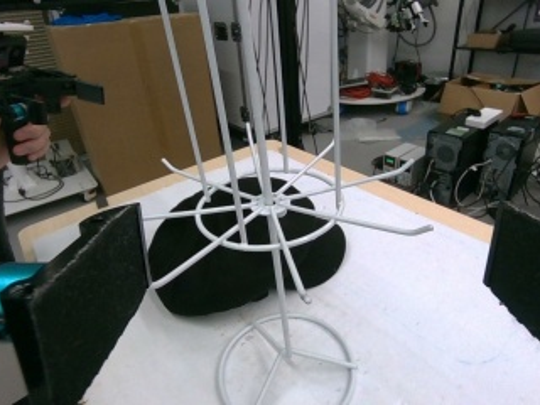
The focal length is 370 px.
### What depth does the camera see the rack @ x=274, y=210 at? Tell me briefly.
Approximately 0.242 m.

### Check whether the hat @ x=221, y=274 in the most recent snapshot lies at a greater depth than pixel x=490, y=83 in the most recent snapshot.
no

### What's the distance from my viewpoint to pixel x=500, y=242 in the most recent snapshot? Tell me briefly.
About 0.091 m from the camera.

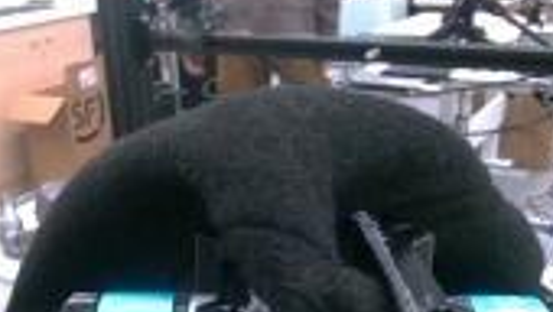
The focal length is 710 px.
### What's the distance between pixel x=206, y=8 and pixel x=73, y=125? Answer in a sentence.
I'd say 1.766 m.

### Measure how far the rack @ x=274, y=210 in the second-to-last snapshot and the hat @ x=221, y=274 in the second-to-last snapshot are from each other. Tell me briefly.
approx 0.194 m

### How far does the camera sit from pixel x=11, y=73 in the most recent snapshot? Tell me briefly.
Close to 3.213 m.

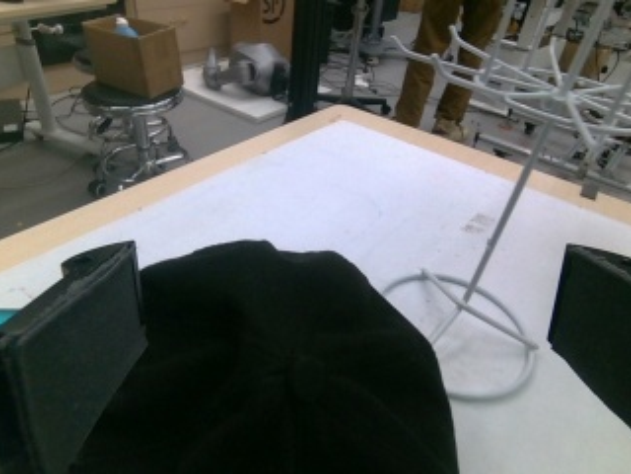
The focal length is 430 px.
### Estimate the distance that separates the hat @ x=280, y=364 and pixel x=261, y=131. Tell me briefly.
About 2.067 m, straight-line.

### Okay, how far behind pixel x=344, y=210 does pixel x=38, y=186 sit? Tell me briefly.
Roughly 1.063 m farther from the camera.

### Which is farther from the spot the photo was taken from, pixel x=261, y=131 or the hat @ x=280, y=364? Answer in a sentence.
Pixel x=261, y=131 is deeper.

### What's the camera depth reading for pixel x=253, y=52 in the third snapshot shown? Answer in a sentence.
Pixel x=253, y=52 in the third snapshot shown sits about 2.354 m away.

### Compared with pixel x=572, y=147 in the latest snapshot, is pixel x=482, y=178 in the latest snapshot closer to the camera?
yes

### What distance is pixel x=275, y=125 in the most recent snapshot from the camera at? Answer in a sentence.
I'd say 2.211 m.

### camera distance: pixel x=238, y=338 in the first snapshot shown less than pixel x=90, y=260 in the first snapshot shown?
no

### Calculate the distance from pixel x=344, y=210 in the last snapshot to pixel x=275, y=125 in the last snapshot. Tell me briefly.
Straight line: 1.810 m.

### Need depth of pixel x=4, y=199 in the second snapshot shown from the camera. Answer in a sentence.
It's roughly 2.939 m from the lens.

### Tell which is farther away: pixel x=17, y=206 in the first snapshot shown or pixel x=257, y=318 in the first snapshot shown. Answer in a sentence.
It would be pixel x=17, y=206 in the first snapshot shown.

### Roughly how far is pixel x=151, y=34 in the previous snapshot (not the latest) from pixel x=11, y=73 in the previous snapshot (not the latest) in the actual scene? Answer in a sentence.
I'd say 1.911 m.

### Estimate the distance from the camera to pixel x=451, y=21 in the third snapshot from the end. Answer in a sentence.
Its depth is about 3.018 m.

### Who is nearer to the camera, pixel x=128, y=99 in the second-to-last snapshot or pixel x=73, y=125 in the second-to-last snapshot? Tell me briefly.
Should be pixel x=128, y=99 in the second-to-last snapshot.

